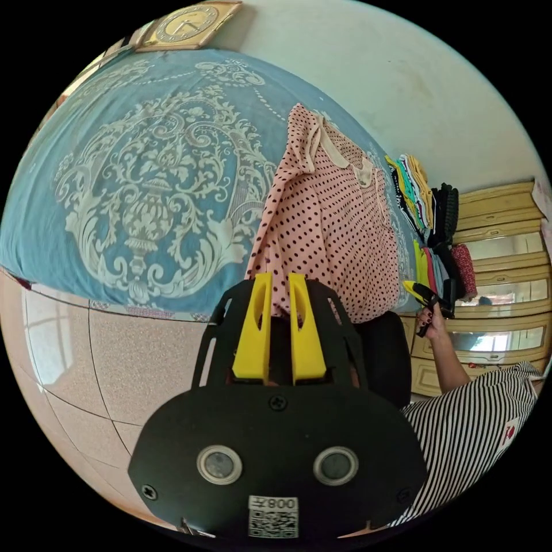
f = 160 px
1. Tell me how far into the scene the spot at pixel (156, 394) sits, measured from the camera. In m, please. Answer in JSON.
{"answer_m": 0.696}
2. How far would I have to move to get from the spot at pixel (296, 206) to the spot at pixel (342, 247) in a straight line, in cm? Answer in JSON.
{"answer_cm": 17.5}
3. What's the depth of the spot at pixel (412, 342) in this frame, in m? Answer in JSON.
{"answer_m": 1.454}
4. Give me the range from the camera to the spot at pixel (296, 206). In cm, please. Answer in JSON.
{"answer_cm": 36.7}
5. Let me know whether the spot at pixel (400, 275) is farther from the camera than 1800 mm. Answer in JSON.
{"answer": false}
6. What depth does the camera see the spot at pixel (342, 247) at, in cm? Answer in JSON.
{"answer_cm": 43.1}
